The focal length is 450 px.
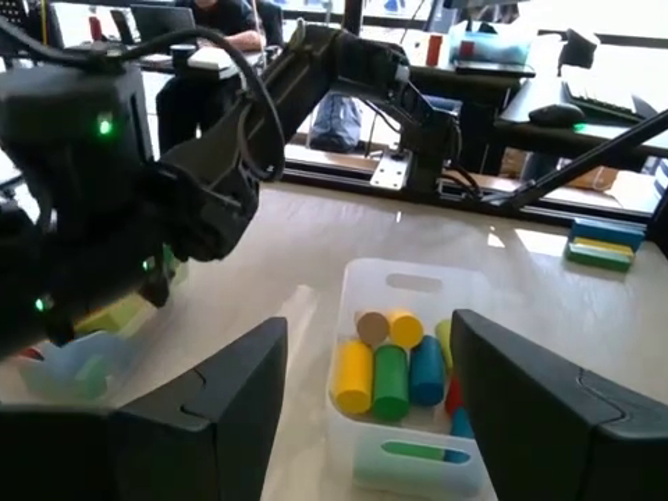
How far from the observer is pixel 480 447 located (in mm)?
90

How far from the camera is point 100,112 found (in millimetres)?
207

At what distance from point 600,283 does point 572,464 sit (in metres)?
0.61

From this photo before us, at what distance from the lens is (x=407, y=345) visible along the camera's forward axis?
1.323 ft

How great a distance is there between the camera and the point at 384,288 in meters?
0.45

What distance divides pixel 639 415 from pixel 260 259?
53.2 cm

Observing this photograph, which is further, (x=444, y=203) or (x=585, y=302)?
(x=444, y=203)

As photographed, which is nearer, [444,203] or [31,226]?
[31,226]

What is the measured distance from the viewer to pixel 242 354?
79 mm

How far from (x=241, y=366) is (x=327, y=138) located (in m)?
3.00

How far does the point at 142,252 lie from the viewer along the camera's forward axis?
0.841ft

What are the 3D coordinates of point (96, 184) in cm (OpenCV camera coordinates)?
(-12.0, -3.3, 22.1)

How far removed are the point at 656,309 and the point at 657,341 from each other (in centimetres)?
6.6

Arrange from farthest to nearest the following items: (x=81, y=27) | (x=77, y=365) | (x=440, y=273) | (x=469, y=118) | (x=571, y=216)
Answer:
(x=81, y=27), (x=469, y=118), (x=571, y=216), (x=440, y=273), (x=77, y=365)

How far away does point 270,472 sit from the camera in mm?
335

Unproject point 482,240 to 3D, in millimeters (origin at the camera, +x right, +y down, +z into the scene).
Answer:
(214, -15, 664)

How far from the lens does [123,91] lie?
219 millimetres

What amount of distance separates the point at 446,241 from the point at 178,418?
62.3 centimetres

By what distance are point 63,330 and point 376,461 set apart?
22.1 centimetres

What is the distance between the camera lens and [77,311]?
232 mm

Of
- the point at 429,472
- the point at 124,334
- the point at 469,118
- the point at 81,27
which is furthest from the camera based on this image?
the point at 81,27

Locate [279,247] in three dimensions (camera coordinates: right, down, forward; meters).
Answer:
(-0.075, -0.005, 0.605)

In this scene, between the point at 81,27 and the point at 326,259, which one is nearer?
the point at 326,259
